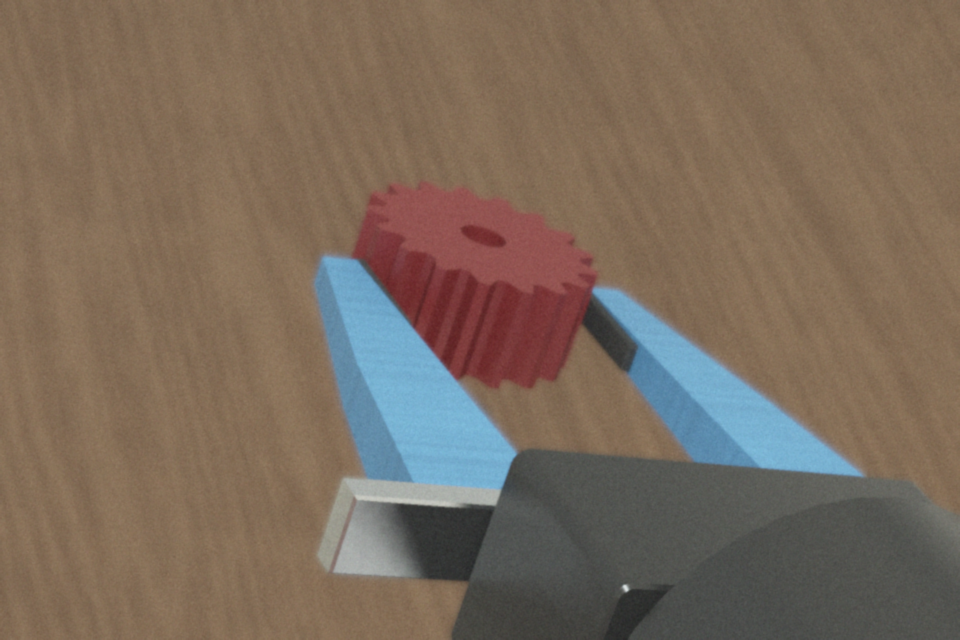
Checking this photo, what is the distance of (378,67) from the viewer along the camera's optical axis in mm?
2525

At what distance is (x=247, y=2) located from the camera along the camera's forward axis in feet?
8.402

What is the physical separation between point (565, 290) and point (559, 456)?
87 millimetres

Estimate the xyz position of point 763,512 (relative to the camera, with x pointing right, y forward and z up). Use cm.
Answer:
(4.3, 46.5, -2.9)

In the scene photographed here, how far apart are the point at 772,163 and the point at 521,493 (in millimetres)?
2099

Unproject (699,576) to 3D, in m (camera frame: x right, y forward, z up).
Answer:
(0.031, 0.427, -0.036)

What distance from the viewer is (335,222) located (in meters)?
2.344

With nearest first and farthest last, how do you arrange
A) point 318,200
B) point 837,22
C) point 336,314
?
point 336,314 < point 318,200 < point 837,22

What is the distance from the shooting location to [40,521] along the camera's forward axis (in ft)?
6.614

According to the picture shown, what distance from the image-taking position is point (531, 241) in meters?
0.559

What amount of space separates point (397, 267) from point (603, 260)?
1.843 metres

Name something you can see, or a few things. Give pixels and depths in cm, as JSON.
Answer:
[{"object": "gear", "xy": [479, 280], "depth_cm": 53.5}]

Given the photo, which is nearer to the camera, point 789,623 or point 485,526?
point 789,623

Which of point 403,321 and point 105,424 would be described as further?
point 105,424

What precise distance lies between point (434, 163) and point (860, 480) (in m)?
1.955

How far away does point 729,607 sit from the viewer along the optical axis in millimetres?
420

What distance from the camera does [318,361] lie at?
220.8cm

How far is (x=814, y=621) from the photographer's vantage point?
412mm
